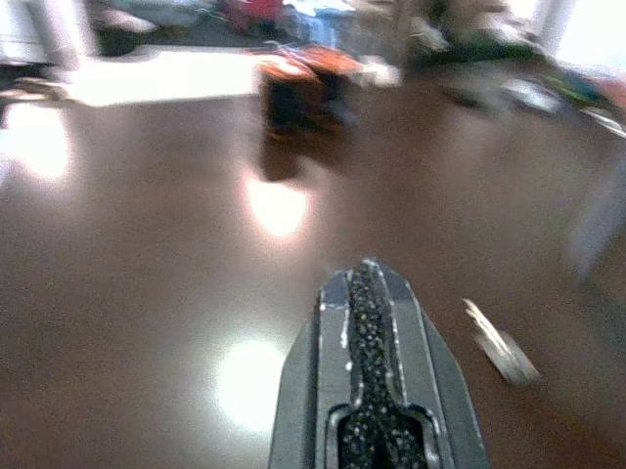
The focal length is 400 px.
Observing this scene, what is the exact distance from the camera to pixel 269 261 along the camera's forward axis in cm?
33.7

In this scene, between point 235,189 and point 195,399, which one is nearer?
point 195,399

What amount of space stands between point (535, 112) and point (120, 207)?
65.9 centimetres

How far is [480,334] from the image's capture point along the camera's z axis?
0.284 meters

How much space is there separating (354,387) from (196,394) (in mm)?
202

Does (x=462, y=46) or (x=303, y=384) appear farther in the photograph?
(x=462, y=46)

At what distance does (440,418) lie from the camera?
0.064m

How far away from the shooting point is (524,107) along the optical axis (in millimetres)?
686

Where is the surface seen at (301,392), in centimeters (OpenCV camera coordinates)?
(-0.2, 2.7, 6.9)

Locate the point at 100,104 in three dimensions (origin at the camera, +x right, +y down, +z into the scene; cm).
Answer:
(-31.2, -19.4, 58.0)

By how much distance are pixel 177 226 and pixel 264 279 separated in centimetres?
10.9

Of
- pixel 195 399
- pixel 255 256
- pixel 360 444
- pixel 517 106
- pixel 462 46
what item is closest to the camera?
pixel 360 444

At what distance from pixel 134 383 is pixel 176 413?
36 mm

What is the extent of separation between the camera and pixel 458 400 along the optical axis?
6.7cm

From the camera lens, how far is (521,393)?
0.817 ft

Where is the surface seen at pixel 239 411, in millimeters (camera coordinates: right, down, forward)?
(-44, 102, 233)

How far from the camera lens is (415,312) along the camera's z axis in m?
0.084

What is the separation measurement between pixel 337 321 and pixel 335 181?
0.372 metres

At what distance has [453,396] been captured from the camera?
2.67 inches

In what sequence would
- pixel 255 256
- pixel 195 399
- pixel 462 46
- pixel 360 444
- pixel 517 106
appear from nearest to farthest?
1. pixel 360 444
2. pixel 195 399
3. pixel 255 256
4. pixel 517 106
5. pixel 462 46

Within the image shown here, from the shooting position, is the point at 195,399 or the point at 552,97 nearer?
the point at 195,399

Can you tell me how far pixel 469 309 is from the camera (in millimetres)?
303

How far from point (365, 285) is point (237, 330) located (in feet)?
0.668
